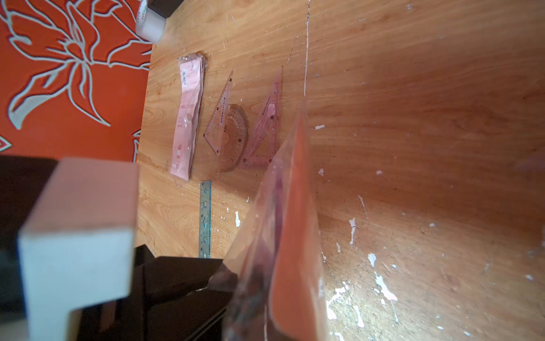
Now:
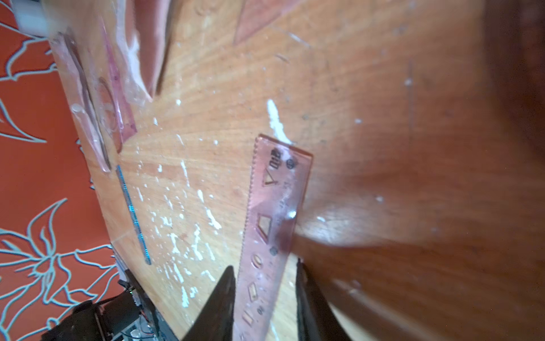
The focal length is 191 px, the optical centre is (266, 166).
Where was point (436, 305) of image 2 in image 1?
out of view
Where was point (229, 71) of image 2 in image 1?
[489, 181]
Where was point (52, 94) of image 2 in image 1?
[134, 87]
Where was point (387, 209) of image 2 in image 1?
out of view
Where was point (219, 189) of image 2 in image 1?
[416, 265]
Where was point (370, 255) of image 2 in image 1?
out of view
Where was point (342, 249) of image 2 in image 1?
out of view
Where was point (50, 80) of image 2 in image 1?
[138, 76]
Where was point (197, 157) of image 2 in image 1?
[388, 226]
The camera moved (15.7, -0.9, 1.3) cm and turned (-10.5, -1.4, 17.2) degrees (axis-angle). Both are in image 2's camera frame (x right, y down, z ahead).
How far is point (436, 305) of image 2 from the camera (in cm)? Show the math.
Match in image 1: out of view, so can't triangulate
Depth: about 6.2 cm
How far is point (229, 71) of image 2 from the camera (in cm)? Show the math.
Match in image 1: (489, 181)
Lens distortion: small, but non-square pixels can throw off triangulation
Depth: about 10.0 cm
